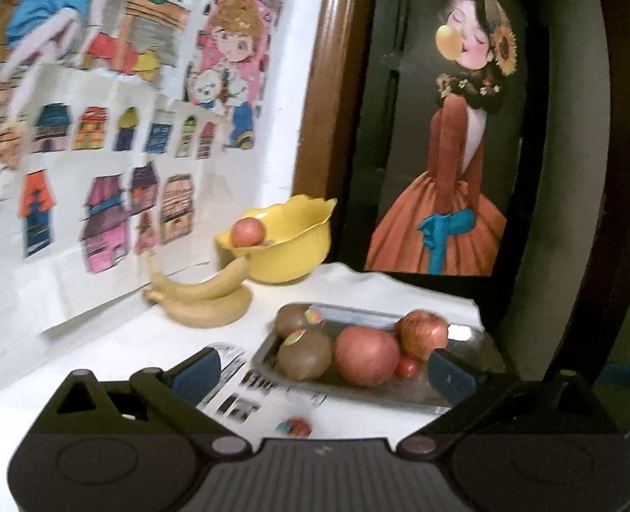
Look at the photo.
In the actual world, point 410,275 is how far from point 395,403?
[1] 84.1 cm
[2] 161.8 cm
1
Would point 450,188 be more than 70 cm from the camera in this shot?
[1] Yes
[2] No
1
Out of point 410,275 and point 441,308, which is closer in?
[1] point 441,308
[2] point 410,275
1
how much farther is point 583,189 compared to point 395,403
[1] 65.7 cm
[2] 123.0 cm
1
